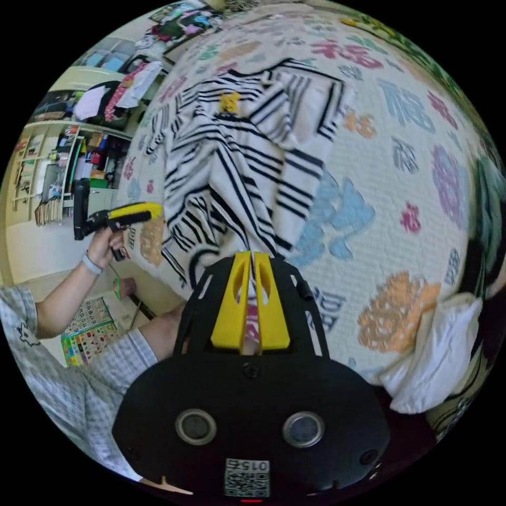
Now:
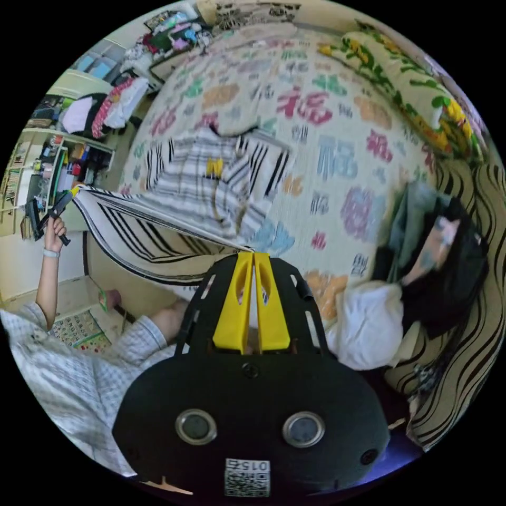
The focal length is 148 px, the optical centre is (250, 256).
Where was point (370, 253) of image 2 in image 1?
[463, 249]
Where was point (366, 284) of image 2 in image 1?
[455, 299]
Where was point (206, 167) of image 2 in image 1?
[218, 105]
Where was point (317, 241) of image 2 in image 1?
[408, 217]
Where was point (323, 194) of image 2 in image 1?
[406, 143]
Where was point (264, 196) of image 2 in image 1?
[315, 133]
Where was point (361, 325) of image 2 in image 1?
[441, 360]
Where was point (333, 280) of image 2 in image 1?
[425, 291]
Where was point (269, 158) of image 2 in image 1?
[315, 87]
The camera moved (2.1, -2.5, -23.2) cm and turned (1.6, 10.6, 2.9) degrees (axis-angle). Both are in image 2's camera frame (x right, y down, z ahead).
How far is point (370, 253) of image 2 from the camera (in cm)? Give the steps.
Same point in image 1: (463, 249)
Lens distortion: too large to triangulate
Estimated depth ≈ 40.5 cm
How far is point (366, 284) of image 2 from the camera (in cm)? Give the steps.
Same point in image 1: (455, 299)
Lens distortion: too large to triangulate
Estimated depth ≈ 40.3 cm
